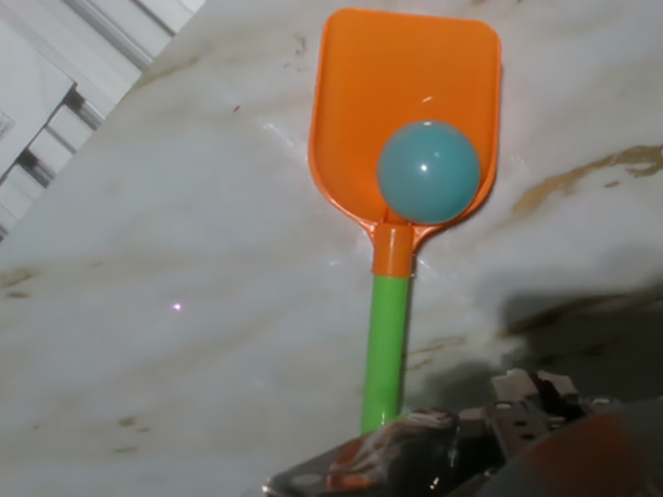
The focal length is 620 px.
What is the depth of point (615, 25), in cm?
36.1
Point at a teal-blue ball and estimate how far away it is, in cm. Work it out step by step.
Pixel: (428, 159)
Edges: (377, 173), (479, 173)
Size in pixels = 479 − 377 = 102 px
Actual size ≈ 5.2 cm
Distance from the camera = focal length × actual size / size in pixels = 620 × 5.2 / 102 = 31.6 cm
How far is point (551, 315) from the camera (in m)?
0.37
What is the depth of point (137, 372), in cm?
37.3
